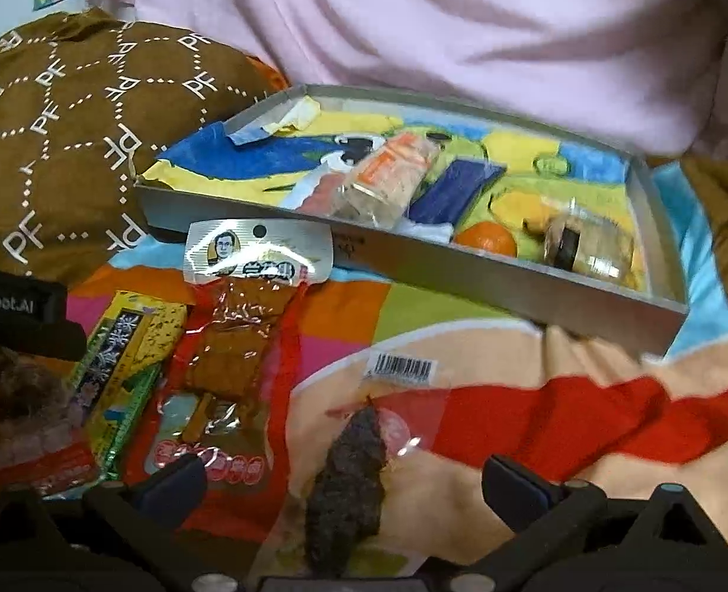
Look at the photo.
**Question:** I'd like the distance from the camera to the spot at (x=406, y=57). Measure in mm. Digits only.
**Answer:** 422

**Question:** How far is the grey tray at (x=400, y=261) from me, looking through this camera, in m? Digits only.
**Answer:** 0.229

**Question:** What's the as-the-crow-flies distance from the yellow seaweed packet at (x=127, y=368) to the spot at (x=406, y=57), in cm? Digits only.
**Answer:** 40.6

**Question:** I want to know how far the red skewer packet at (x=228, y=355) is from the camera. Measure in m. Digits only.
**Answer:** 0.201

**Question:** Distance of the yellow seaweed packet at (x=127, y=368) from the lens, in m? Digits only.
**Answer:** 0.187

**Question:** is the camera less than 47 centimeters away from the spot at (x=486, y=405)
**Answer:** yes

